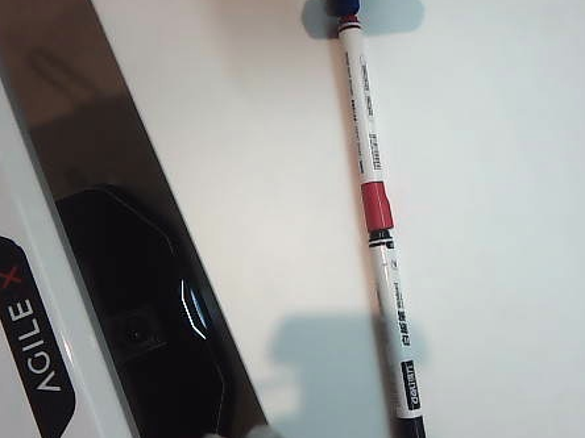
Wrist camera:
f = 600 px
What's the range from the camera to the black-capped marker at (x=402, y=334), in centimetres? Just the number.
37.1

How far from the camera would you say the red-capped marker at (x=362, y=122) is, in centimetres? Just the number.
38.6

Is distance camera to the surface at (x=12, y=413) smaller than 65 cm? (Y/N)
Y

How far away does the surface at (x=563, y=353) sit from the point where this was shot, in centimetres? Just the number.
38.4

